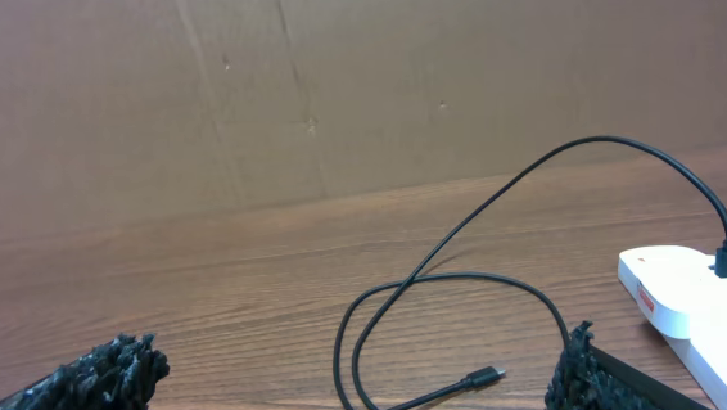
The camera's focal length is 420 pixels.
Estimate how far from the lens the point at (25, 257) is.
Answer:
69.3 centimetres
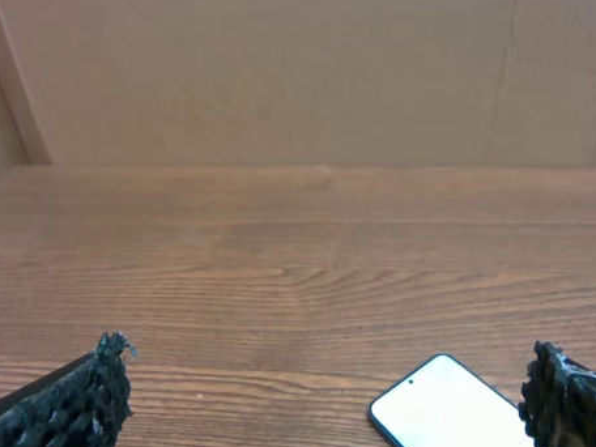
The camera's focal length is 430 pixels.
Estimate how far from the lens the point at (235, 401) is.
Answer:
28.8 centimetres
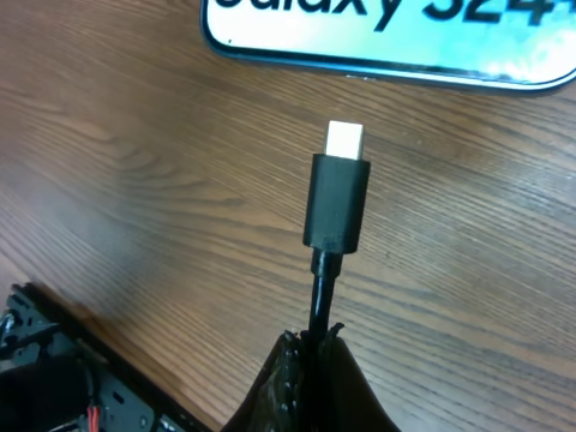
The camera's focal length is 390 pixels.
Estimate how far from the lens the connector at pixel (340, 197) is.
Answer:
8.5 centimetres
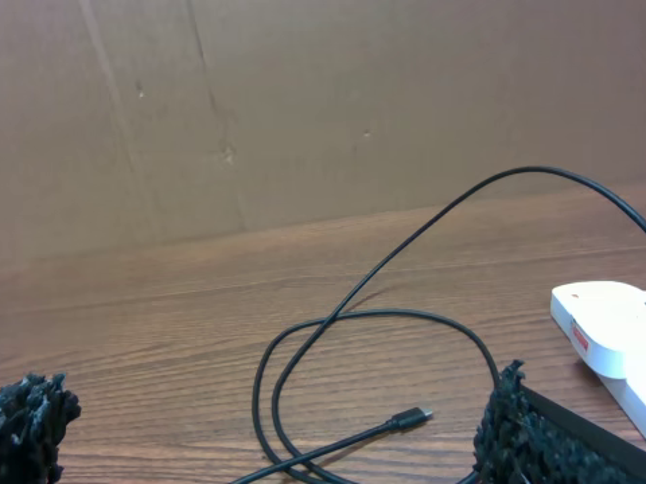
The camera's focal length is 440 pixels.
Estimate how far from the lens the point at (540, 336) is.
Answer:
36.4 centimetres
